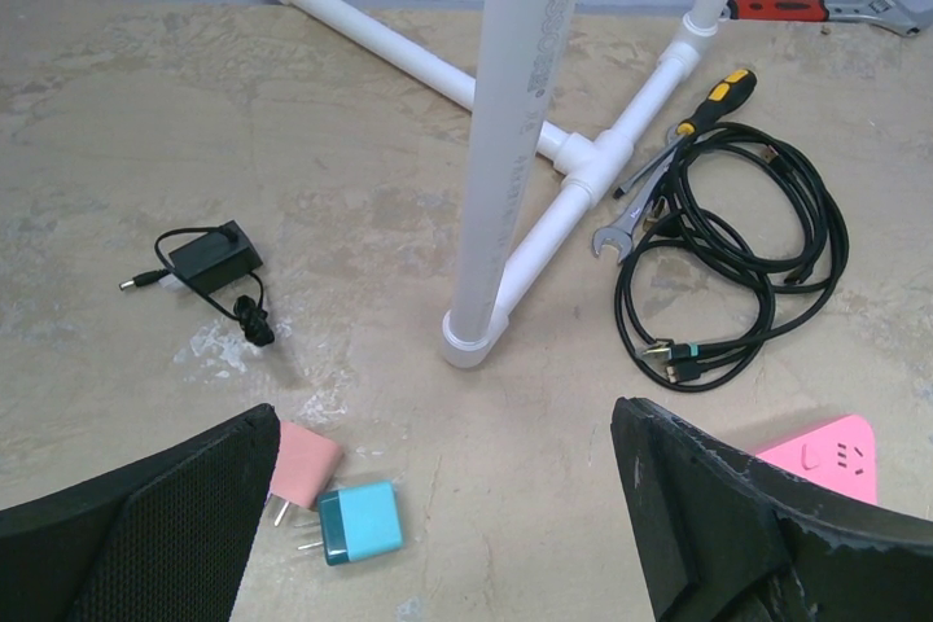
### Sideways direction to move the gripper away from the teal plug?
Right

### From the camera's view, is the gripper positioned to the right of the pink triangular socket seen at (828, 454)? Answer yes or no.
No

